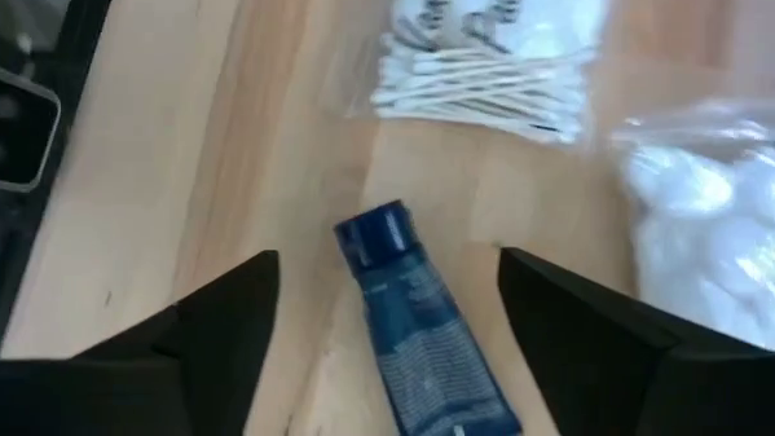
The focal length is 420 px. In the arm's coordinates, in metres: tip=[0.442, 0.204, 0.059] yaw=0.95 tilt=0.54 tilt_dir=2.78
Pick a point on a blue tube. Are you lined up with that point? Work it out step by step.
Blue tube: pixel (425, 320)
Where the gripper would land: (406, 273)
Error right in the picture ≈ 0.006 m
Error up in the picture ≈ -0.017 m
Picture right, in the arm's axes = (cos(yaw), sin(yaw)) = (cos(0.95), sin(0.95)) = (0.582, 0.813)
Picture up, in the arm's axes = (-sin(yaw), cos(yaw)) = (-0.813, 0.582)
Move = error right · picture right + error up · picture up = 0.006 · (0.582, 0.813) + (-0.017) · (-0.813, 0.582) = (0.017, -0.005) m
Goal = tip + move = (0.442, 0.204) + (0.017, -0.005) = (0.459, 0.199) m
Length of the move = √(0.017² + (-0.005)²) = 0.018 m
Lined up (within 0.02 m)? 0.018 < 0.02, so yes
